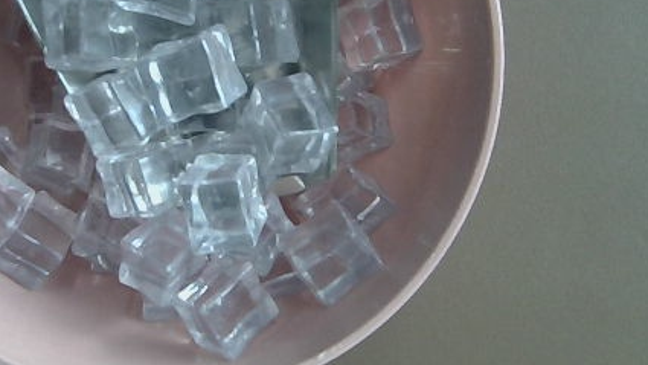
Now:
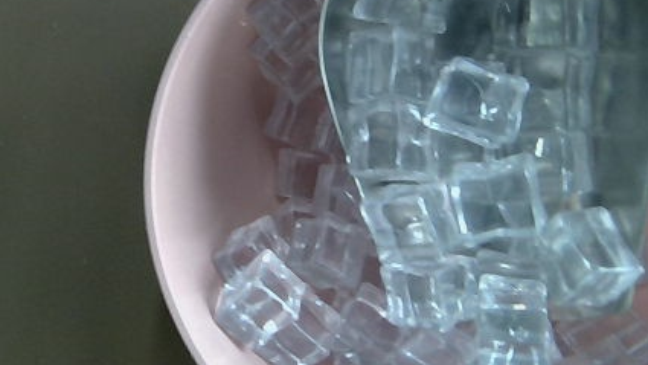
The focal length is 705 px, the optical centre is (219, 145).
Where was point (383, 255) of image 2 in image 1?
[97, 149]
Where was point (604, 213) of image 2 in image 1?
[307, 78]
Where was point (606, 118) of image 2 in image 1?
out of view
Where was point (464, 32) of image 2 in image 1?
out of view
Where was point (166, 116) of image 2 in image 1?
out of view
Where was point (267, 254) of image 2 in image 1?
out of view
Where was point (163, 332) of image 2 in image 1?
out of view
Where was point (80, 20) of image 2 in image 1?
out of view
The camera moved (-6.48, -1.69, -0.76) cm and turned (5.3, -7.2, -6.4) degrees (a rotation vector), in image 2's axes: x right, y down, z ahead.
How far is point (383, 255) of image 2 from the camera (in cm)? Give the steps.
In image 1: (97, 149)
Lens distortion: small
With the camera's turn undone = (97, 149) rotated by (-5.3, 7.2, 6.4) degrees = (183, 205)
Disparity in x = 183 - 383 = -200 px
Pixels from centre = 183 - 219 = -36 px
Depth = (focal length * move right - pixels from centre * move ahead) / disparity = (705 * (-6.48) - (-36) * (-0.76)) / (-200) = (-4568.4 - 27.36) / (-200) = -4595.76 / (-200) = 23.0 cm
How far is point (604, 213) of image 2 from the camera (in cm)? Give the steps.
In image 1: (307, 78)
Lens distortion: small
With the camera's turn undone = (307, 78) rotated by (-5.3, 7.2, 6.4) degrees = (402, 158)
Disparity in x = 402 - 604 = -202 px
Pixels from centre = 402 - 219 = 183 px
Depth = (focal length * move right - pixels from centre * move ahead) / disparity = (705 * (-6.48) - 183 * (-0.76)) / (-202) = (-4568.4 - (-139.08)) / (-202) = -4429.32 / (-202) = 21.9 cm
